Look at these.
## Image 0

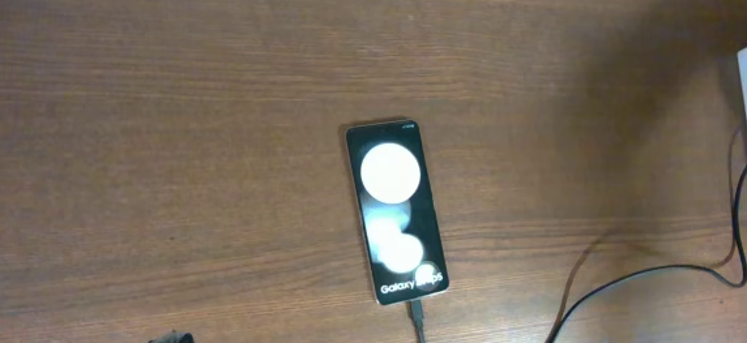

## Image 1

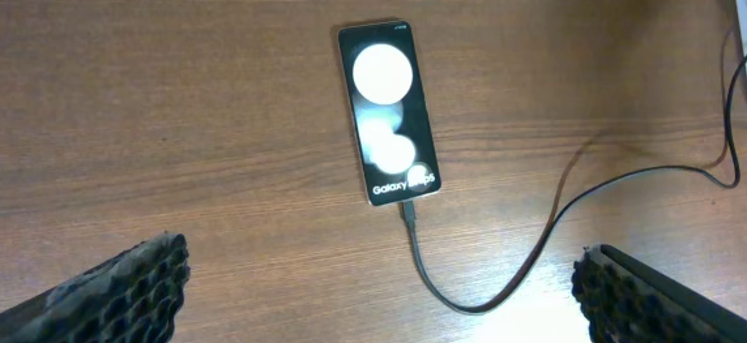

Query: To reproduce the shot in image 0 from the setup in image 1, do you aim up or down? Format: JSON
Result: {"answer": "up"}
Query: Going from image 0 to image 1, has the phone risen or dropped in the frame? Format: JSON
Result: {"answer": "risen"}
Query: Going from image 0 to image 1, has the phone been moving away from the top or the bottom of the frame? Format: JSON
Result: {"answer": "the bottom"}
